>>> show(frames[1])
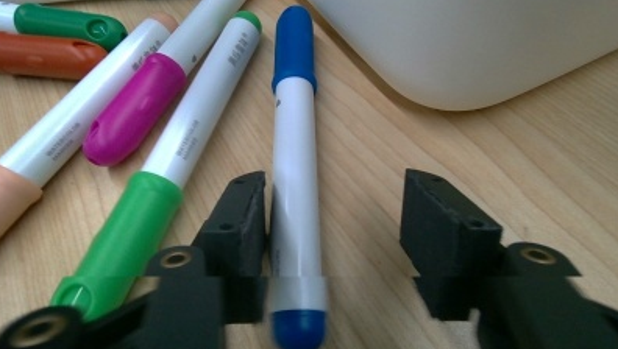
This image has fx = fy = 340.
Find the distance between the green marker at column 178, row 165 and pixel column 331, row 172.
I get 5.2 centimetres.
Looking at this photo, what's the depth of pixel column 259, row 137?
That's 12.9 centimetres.
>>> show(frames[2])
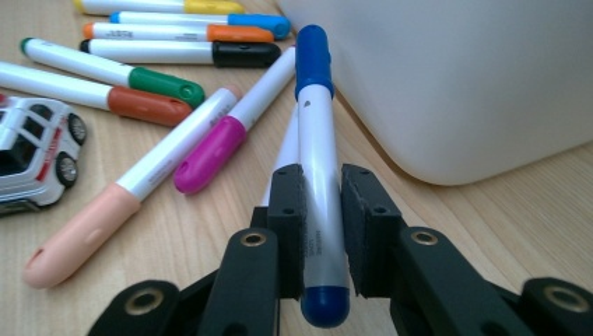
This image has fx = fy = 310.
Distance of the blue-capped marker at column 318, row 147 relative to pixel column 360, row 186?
Roughly 3.2 centimetres.
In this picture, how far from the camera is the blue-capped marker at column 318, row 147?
I'd estimate 11.2 centimetres.
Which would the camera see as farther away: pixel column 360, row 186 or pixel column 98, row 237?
The farther one is pixel column 98, row 237.
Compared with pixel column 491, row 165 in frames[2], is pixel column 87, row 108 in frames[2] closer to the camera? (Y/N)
N
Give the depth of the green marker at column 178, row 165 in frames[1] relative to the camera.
About 10.9 centimetres from the camera.
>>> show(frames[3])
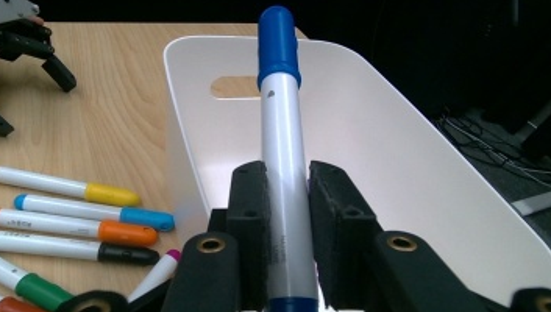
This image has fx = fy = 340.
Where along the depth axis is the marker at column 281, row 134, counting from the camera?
Approximately 12.0 centimetres.
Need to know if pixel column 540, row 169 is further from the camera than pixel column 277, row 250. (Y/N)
Y
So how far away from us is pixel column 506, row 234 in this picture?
21.6 centimetres or so.
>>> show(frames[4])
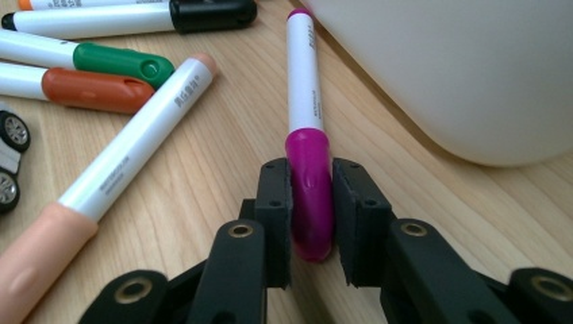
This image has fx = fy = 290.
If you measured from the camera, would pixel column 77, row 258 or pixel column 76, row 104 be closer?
Pixel column 77, row 258 is the nearer one.
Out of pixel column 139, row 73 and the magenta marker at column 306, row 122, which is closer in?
The closer one is the magenta marker at column 306, row 122.
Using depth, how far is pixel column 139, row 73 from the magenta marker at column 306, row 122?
About 8.4 centimetres.
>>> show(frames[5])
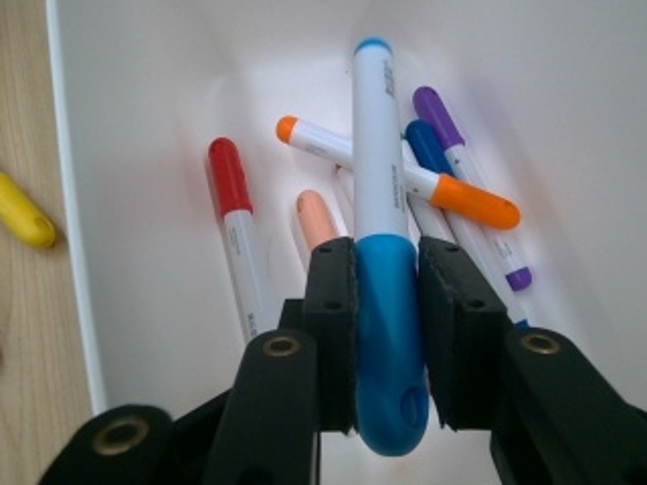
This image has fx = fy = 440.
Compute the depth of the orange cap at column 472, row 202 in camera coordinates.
About 23.4 centimetres from the camera.
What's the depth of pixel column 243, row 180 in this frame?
24.3 centimetres, roughly.
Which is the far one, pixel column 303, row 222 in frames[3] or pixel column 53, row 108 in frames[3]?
Pixel column 53, row 108 in frames[3], it's more distant.
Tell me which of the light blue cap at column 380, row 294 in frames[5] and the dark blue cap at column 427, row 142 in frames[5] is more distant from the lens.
The dark blue cap, I'd say.
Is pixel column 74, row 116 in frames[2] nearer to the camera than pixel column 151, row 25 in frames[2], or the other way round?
The nearer one is pixel column 74, row 116 in frames[2].
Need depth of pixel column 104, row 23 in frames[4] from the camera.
It's about 15.8 centimetres away.
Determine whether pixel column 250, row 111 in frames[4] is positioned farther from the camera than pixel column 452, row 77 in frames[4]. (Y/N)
Y
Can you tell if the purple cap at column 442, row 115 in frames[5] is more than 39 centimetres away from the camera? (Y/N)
N
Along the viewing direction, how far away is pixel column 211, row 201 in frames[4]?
The depth is 11.3 centimetres.
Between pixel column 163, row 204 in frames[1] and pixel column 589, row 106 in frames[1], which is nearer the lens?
That's pixel column 163, row 204 in frames[1].
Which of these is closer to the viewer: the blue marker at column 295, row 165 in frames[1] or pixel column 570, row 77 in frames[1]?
I'd say the blue marker at column 295, row 165 in frames[1].
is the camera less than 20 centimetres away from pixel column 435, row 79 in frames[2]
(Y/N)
Y
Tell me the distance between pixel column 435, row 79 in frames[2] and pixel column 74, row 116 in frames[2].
About 17.9 centimetres apart.
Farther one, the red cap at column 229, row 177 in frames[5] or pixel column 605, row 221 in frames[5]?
The red cap at column 229, row 177 in frames[5] is the farther one.
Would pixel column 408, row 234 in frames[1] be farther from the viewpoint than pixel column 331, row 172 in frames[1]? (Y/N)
N
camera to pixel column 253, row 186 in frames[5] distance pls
Estimated at 25.3 centimetres.
